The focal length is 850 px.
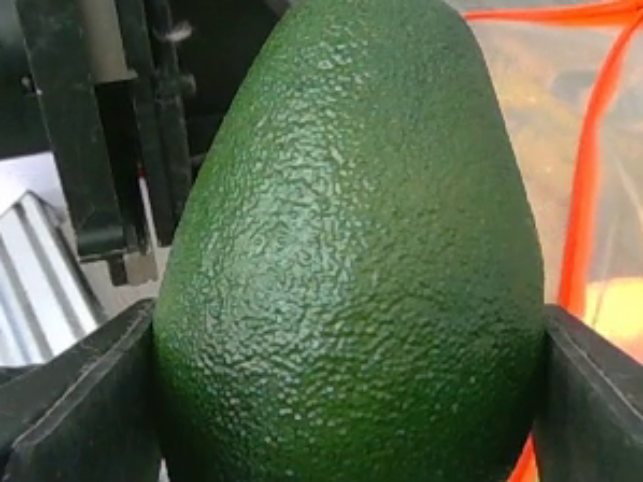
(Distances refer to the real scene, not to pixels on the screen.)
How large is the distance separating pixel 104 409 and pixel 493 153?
0.214 feet

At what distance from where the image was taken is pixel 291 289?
0.371ft

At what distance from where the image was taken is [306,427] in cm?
11.2

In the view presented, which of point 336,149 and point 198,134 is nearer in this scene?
point 336,149

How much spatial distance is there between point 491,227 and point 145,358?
0.180ft

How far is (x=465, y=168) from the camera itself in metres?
0.12

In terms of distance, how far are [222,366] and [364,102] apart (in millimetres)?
42

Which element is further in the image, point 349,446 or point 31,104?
point 31,104

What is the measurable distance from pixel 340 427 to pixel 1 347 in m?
0.61

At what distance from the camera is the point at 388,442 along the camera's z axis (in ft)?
0.37

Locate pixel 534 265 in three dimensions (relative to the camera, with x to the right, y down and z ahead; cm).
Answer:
(3.2, 0.4, 12.6)

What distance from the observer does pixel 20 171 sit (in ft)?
2.43

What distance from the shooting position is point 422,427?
0.371 feet

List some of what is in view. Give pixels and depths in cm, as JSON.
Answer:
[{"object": "glossy green fruit", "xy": [349, 321], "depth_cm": 11.2}]

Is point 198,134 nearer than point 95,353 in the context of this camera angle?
No

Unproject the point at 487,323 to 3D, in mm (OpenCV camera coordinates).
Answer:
(23, 11, 116)

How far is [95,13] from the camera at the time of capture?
0.16 metres

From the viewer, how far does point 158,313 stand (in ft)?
0.43
